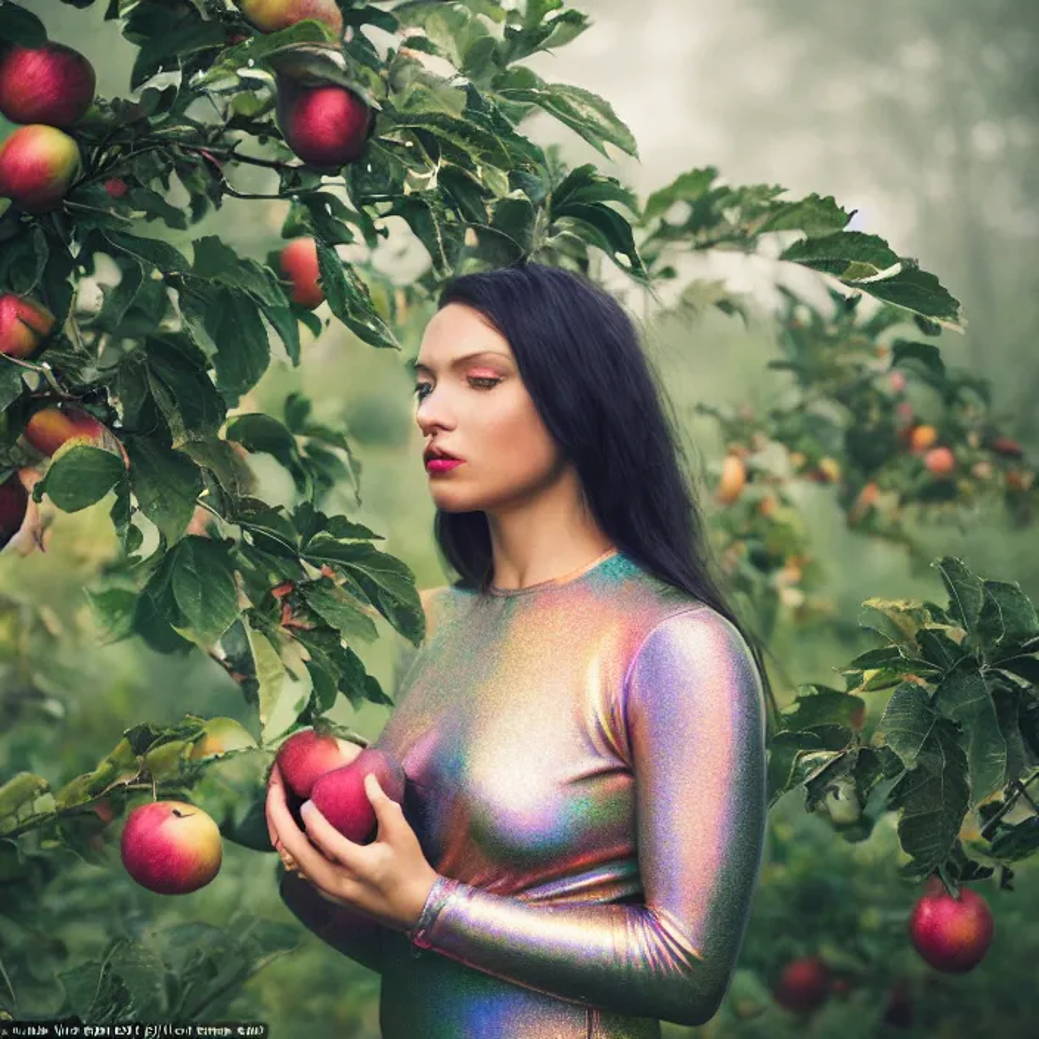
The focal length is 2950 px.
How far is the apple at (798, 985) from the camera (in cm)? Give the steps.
Edges: (772, 986), (830, 986)
Actual span ~ 6.4 cm
Span in the image = 830 - 772 = 58 px
Depth = focal length * actual span / span in the image = 2950 * 6.4 / 58 = 325.5 cm
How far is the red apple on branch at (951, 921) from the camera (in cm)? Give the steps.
Edges: (939, 881), (939, 972)
Actual span ~ 7.7 cm
Span in the image = 972 - 881 = 91 px
Depth = focal length * actual span / span in the image = 2950 * 7.7 / 91 = 249.6 cm
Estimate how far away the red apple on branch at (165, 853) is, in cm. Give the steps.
Edges: (120, 846), (222, 846)
Actual span ~ 8.0 cm
Span in the image = 222 - 120 = 102 px
Depth = focal length * actual span / span in the image = 2950 * 8.0 / 102 = 231.4 cm
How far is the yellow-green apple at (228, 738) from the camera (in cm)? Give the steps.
Edges: (191, 756), (255, 739)
Actual span ~ 5.3 cm
Span in the image = sqrt((255 - 191)**2 + (756 - 739)**2) = 66 px
Depth = focal length * actual span / span in the image = 2950 * 5.3 / 66 = 236.9 cm
